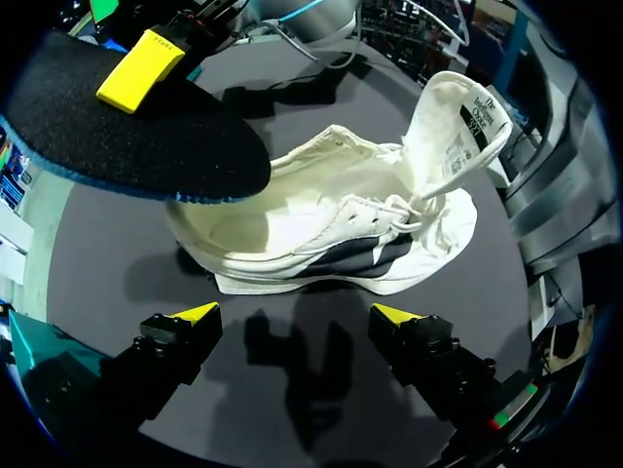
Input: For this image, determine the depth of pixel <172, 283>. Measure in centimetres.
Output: about 19.1 centimetres
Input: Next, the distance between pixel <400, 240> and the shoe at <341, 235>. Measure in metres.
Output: about 0.058 metres
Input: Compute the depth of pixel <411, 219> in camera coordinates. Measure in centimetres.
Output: about 11.9 centimetres
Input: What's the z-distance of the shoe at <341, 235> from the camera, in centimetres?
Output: about 10.8 centimetres
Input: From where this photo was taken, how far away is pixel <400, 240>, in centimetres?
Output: about 13.8 centimetres
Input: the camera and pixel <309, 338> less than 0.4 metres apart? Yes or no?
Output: yes
